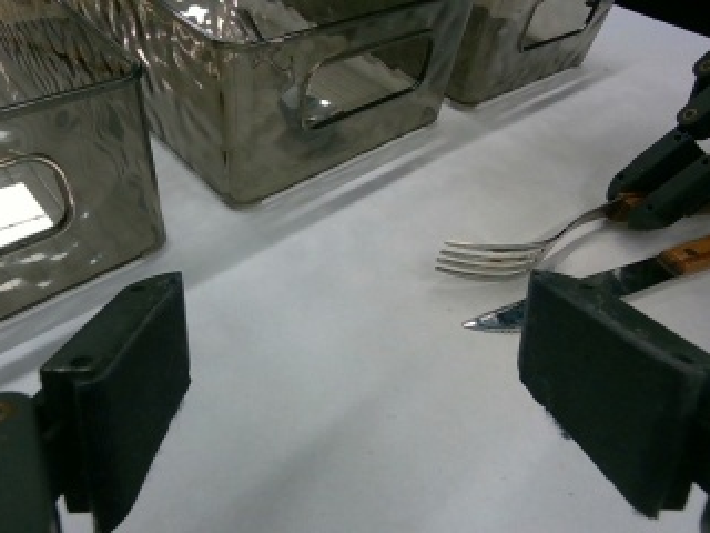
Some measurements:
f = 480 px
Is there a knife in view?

yes

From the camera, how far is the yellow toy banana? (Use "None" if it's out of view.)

None

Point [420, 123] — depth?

0.284 m

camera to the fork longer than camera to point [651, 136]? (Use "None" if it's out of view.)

no

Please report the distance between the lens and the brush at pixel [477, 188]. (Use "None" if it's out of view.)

None

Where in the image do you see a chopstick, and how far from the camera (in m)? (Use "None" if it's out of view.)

None

